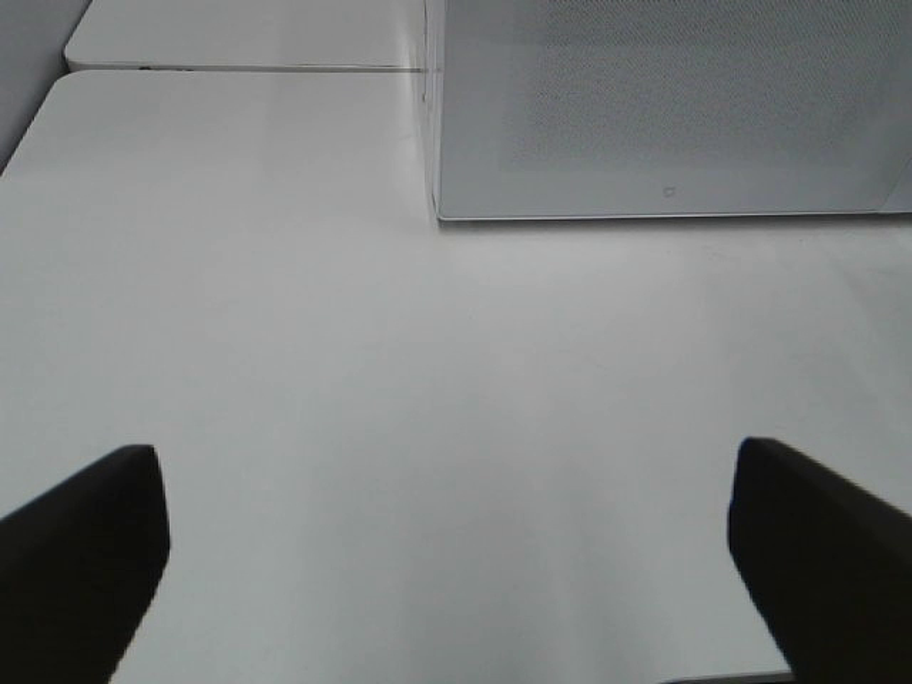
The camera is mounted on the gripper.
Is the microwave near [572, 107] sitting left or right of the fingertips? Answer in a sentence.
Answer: Relative to the end effector, the microwave near [572, 107] falls on the right.
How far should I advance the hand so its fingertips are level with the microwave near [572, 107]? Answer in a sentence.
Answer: Depth-wise, along the approach, the microwave near [572, 107] lies in front of the fingers by 37.9 centimetres.
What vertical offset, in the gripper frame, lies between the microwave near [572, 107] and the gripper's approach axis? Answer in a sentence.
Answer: To bring the jaws onto the microwave near [572, 107] vertically in the wrist view, the gripper should travel 3.3 centimetres up.
